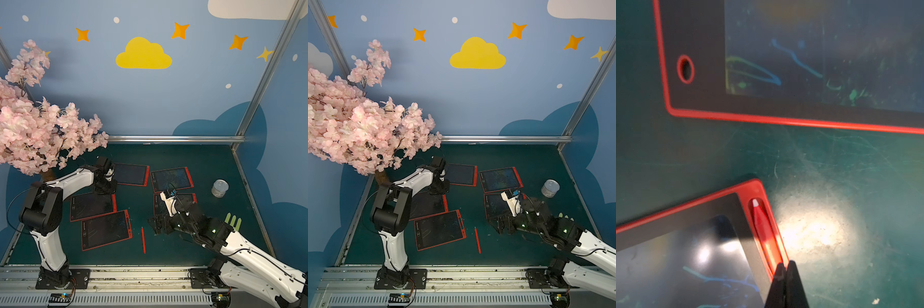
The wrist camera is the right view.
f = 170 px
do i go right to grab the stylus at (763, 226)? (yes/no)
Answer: no
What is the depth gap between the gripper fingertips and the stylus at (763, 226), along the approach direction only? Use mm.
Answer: About 19 millimetres along the axis.
